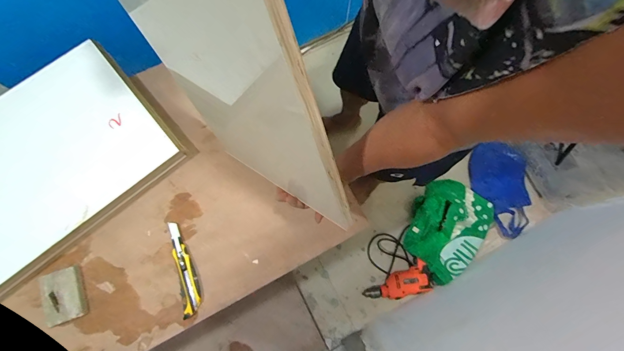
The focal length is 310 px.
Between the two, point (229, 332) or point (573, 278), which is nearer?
point (573, 278)

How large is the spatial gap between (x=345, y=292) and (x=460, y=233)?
469 millimetres

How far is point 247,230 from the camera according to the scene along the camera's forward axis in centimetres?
71.4

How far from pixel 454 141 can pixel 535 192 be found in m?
1.13

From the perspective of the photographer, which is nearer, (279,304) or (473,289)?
(473,289)

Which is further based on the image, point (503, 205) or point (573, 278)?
point (503, 205)

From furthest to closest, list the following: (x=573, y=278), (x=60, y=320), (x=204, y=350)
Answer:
(x=204, y=350), (x=573, y=278), (x=60, y=320)

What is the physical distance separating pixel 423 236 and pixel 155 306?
2.957ft

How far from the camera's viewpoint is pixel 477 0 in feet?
0.68

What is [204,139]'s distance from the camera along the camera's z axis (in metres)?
0.78

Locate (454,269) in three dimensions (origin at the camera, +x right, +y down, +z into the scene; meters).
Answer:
(0.497, 0.328, 1.095)

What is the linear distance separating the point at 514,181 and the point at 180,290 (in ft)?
4.10

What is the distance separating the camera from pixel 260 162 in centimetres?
78.4

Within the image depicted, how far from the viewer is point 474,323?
30.31 inches

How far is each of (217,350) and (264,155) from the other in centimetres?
76.9

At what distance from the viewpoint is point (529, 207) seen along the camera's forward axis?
1.25m

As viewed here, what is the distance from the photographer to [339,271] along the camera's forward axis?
3.909ft

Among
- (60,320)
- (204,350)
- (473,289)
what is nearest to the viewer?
(60,320)

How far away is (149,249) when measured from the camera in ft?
2.32

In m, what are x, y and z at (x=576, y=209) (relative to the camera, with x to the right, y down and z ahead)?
(0.906, 0.116, 1.075)

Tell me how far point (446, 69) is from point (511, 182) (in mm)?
1201

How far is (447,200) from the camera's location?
1115mm

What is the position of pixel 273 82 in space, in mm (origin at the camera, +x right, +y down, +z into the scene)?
(-96, -232, 779)
